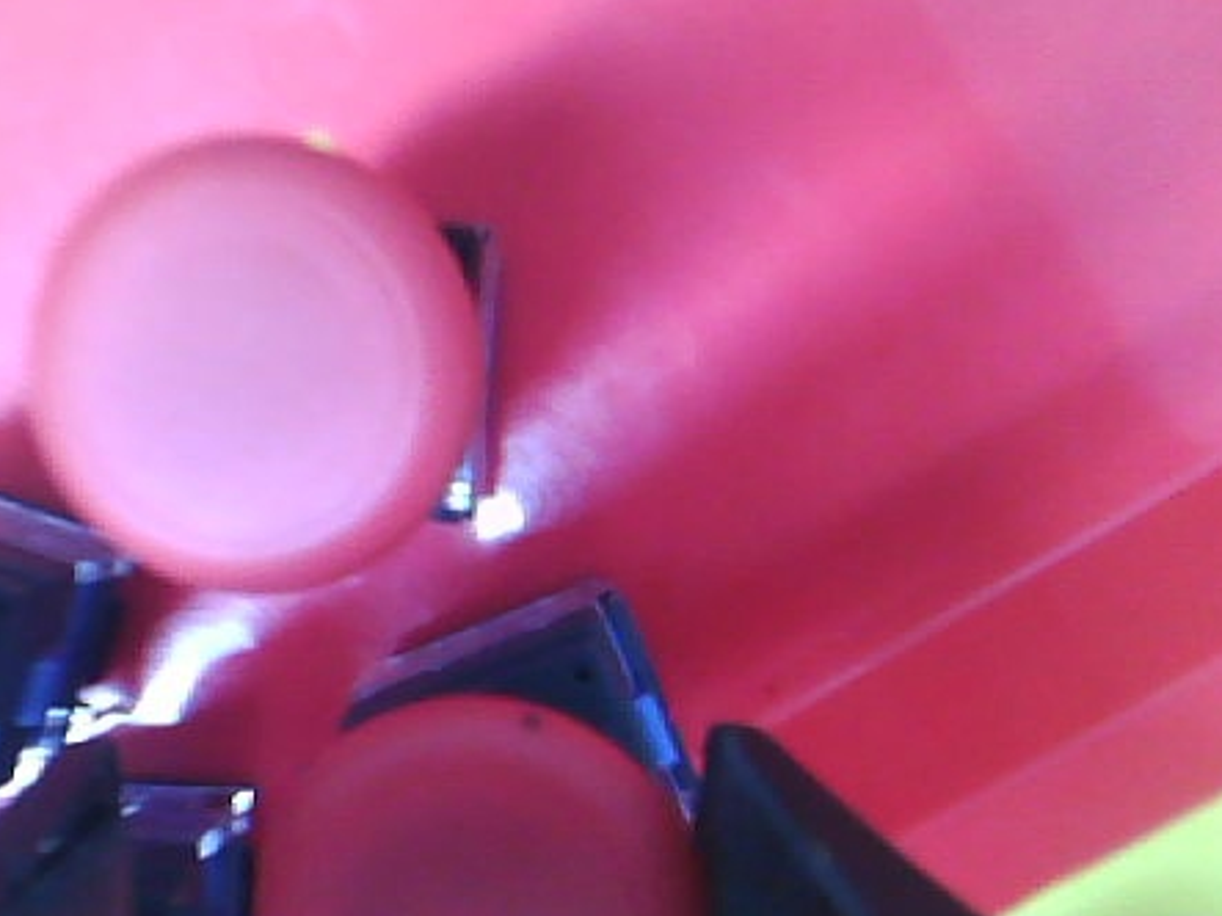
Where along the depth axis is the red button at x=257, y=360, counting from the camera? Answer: 4.5 inches.
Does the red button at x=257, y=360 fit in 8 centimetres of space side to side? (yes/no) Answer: Yes.
